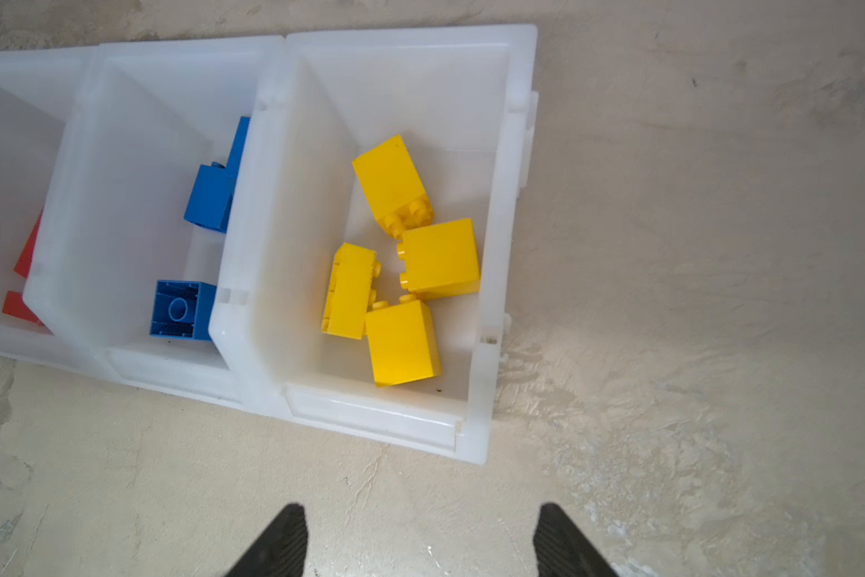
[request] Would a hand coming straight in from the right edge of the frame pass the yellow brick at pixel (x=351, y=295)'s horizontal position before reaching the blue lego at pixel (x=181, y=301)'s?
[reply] Yes
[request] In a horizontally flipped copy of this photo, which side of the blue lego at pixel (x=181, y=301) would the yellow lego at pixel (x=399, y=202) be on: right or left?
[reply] Left
